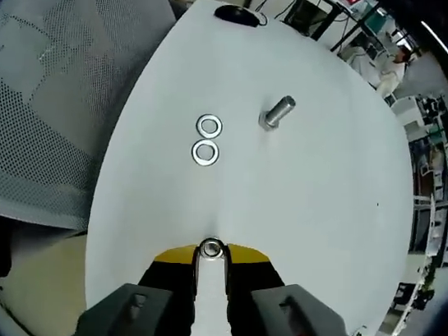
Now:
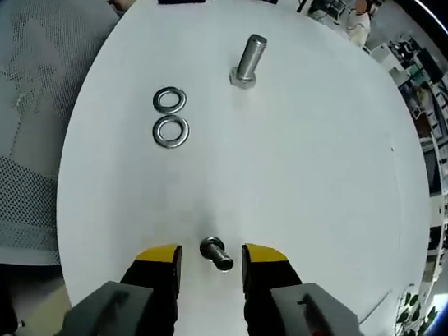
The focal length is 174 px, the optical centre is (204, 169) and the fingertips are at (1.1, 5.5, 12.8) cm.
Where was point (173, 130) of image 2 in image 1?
[206, 152]
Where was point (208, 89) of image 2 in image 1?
[240, 125]
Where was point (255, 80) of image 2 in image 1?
[277, 128]
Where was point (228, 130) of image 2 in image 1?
[247, 163]
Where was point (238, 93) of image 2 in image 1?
[263, 134]
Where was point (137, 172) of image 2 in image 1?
[173, 177]
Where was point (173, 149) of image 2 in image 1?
[203, 167]
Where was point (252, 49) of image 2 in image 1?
[282, 107]
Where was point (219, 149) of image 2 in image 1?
[236, 176]
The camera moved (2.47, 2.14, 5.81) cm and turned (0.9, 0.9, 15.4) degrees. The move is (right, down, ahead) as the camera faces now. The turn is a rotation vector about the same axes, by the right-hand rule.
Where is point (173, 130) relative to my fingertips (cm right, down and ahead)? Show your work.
Match in image 1: (206, 152)
Lens distortion: small
Corrected for the turn = (206, 152) rotated by (-0.9, -0.9, -15.4) degrees = (199, 155)
Shift in x = 199 − 173 = 26 px
Pixels from centre = 199 − 204 = -5 px
Depth = (focal length × move right − pixels from centre × move ahead) ÷ shift = (174 × 2.47 − (-5) × 5.81) ÷ 26 = (429.78 − (-29.05)) ÷ 26 = 458.83 ÷ 26 = 17.6 cm
Right of the camera ≈ -3.3 cm
Down from the camera ≈ -4.1 cm
From the fingertips = (right, down, depth) − fingertips = (-3.3, -4.1, 17.6) − (1.1, 5.5, 12.8) = (-4.4, -9.6, 4.8) cm
Between the fingers? no
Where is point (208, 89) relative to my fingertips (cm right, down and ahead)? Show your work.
Match in image 1: (240, 125)
Lens distortion: too large to triangulate
Depth ≈ 18.5 cm
Right of the camera ≈ 0.4 cm
Down from the camera ≈ -9.2 cm
From the fingertips = (right, down, depth) − fingertips = (0.4, -9.2, 18.5) − (1.1, 5.5, 12.8) = (-0.7, -14.7, 5.7) cm
Between the fingers? no
